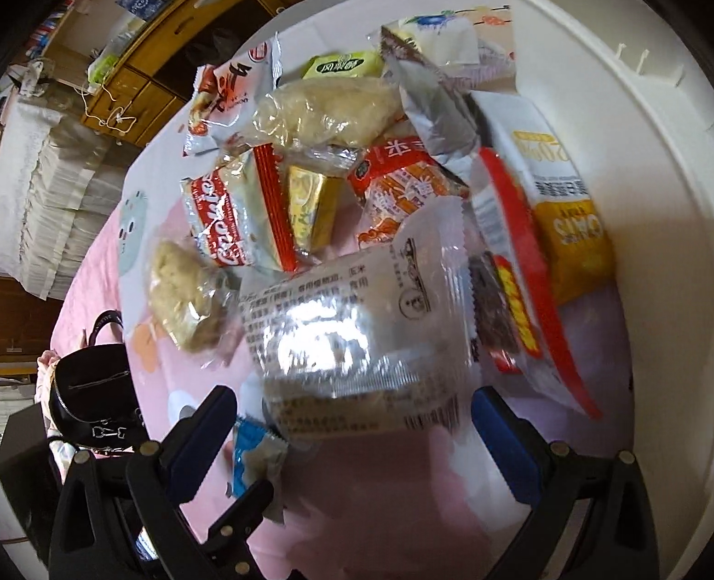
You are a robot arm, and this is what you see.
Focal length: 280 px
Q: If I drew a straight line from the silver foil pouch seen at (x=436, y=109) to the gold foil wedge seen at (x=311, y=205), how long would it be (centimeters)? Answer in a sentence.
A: Taking depth into account, the silver foil pouch seen at (x=436, y=109) and the gold foil wedge seen at (x=311, y=205) are 7.5 centimetres apart.
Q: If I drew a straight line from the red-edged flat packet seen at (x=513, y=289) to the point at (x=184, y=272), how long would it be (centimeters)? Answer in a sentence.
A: Taking depth into account, the red-edged flat packet seen at (x=513, y=289) and the point at (x=184, y=272) are 18.8 centimetres apart.
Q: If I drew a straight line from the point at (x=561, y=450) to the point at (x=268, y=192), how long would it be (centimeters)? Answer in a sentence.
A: Taking depth into account, the point at (x=561, y=450) and the point at (x=268, y=192) are 16.4 centimetres apart.
